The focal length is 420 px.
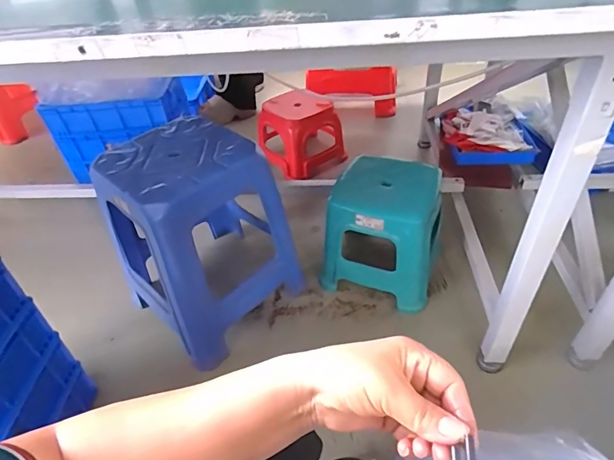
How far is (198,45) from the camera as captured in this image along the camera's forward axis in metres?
0.387

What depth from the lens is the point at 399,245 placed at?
0.937m

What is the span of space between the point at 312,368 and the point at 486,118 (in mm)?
1156

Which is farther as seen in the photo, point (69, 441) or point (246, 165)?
point (246, 165)

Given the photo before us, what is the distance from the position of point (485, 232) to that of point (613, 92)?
0.890 meters

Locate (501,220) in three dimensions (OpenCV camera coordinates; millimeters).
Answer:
(610, -29, 1297)

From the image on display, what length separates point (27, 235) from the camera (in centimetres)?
138.2

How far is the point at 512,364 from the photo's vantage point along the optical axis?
3.157 ft

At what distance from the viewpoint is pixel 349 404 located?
0.292 meters

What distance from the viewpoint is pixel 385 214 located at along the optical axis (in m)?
0.910

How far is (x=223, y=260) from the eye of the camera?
1.304 m

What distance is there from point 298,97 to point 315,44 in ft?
3.609

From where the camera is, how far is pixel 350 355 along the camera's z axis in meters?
0.313

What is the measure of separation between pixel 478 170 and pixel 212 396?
113.2cm

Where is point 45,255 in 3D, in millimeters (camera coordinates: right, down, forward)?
(-885, 86, 1433)

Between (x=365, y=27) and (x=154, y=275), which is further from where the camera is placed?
(x=154, y=275)

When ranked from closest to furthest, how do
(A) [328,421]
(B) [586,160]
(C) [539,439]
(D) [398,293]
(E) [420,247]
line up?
(A) [328,421] < (B) [586,160] < (C) [539,439] < (E) [420,247] < (D) [398,293]

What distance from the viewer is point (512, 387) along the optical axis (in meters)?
0.971

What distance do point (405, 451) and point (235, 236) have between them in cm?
107.7

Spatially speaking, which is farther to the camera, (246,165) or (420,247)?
(420,247)

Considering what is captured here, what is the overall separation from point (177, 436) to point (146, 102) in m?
1.254

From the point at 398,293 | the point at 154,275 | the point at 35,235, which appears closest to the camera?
the point at 398,293

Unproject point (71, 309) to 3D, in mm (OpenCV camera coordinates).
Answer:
(-750, 253, 1349)
